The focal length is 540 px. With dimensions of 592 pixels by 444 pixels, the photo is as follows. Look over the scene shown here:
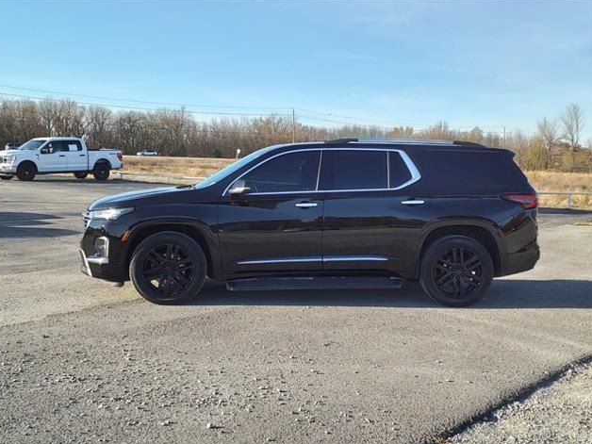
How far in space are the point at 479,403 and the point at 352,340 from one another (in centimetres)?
147

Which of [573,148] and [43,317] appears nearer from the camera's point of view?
[43,317]

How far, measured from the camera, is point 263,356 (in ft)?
14.8

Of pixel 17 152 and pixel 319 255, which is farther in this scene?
pixel 17 152

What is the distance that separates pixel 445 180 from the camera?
621cm

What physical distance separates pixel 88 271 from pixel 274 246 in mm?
2151

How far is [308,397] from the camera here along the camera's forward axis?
3.73 metres

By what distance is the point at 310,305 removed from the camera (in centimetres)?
606

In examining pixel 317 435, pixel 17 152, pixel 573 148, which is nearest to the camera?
pixel 317 435

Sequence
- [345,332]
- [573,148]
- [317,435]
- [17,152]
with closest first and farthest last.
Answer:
[317,435] < [345,332] < [17,152] < [573,148]

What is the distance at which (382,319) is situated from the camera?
5.59 meters

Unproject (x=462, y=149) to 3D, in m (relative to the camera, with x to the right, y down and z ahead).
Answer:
(1.94, -0.85, 6.36)

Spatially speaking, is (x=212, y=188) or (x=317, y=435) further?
(x=212, y=188)

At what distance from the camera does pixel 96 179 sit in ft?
101

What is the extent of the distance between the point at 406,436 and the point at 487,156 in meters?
4.08

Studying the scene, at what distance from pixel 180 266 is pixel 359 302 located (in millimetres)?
2069

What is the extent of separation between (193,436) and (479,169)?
4.56 metres

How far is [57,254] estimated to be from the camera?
905 cm

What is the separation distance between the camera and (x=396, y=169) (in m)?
6.21

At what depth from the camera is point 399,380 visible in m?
4.03

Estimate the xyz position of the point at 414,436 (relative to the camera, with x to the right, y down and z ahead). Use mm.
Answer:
(692, 1257, 3181)

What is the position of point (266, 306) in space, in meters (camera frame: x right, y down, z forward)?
(-0.33, 0.93, 5.99)

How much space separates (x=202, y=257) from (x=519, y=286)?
427cm
